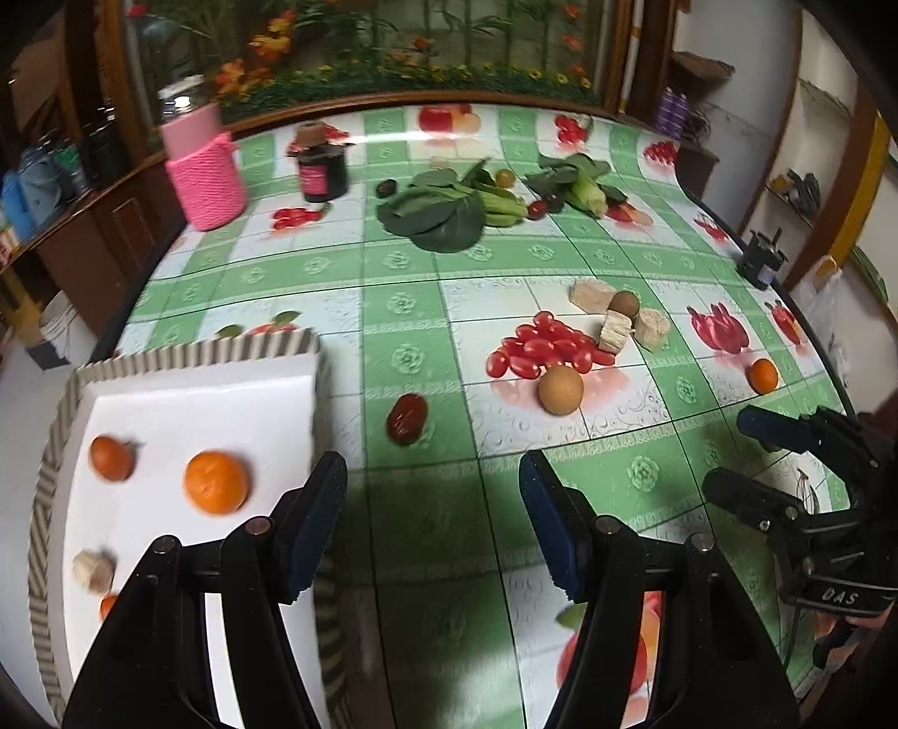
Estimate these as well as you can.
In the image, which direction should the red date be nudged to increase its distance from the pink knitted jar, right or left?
right
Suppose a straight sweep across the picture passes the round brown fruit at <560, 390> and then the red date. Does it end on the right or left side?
left
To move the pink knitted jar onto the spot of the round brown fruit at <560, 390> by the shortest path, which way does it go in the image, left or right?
right
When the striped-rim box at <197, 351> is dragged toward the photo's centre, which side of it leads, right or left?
right
